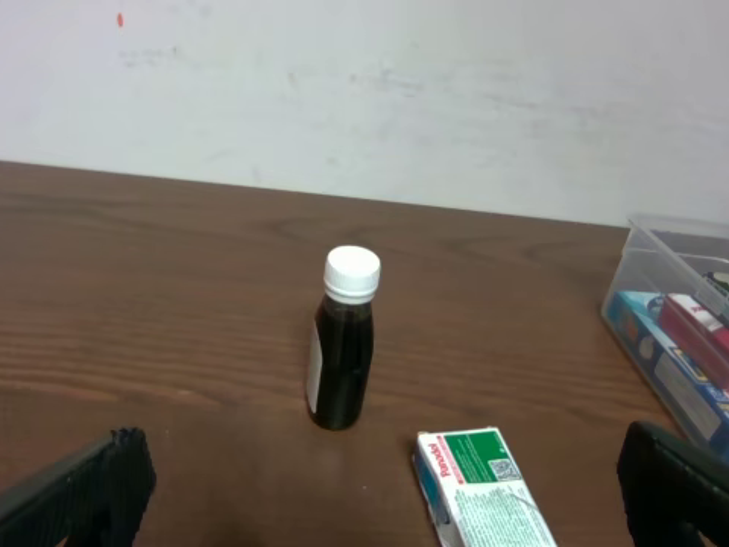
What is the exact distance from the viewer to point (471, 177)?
0.616 meters

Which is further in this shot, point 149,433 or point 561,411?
point 561,411

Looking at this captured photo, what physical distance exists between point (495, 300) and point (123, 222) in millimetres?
375

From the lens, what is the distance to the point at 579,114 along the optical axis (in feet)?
1.902

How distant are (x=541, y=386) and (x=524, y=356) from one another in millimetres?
34

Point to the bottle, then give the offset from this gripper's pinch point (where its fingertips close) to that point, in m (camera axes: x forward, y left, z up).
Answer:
[345, 338], offset (0.180, 0.011, -0.002)

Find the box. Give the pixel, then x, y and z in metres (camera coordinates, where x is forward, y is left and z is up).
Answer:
[483, 486], at (0.252, -0.062, -0.110)

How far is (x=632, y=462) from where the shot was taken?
3.54 inches

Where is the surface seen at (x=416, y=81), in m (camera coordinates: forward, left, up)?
(0.553, -0.059, 0.216)

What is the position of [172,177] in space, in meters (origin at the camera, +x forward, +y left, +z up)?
(0.603, 0.233, 0.117)

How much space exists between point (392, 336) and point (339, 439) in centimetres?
11.5

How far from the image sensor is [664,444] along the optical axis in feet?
0.265

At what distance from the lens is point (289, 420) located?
0.313m

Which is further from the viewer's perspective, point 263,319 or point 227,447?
point 263,319

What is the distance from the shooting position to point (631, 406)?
0.364 meters

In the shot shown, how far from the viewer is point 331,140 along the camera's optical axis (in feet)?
1.920

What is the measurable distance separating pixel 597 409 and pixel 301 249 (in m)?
0.300

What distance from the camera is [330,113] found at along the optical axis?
0.569 metres

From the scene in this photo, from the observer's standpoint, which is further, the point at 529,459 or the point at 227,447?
the point at 529,459
